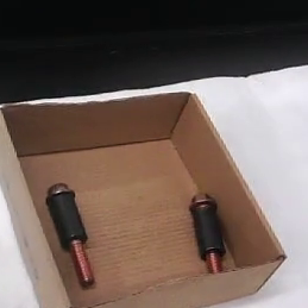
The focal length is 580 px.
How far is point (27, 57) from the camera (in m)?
0.50
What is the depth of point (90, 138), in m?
0.44
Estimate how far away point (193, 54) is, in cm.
57.1
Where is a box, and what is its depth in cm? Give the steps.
Pixel: (169, 303)
Opposite edges: (15, 232), (237, 170)
Size in pixels = sqrt((237 - 15)**2 + (232 - 170)**2) = 230 px
Real size ~ 15.8 cm
Depth = focal length * real size / size in pixels = 580 * 15.8 / 230 = 39.8 cm
